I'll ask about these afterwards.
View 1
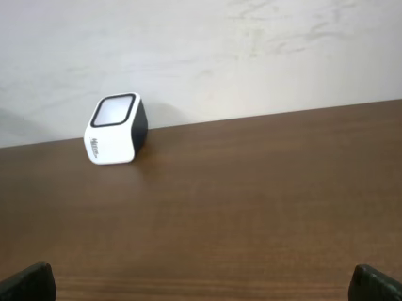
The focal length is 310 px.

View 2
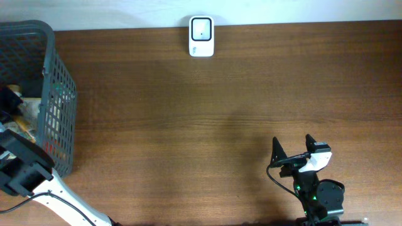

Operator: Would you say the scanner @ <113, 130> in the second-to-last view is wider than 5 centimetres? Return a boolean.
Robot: True
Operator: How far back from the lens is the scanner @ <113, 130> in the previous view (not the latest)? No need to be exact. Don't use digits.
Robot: Fifty-two centimetres.
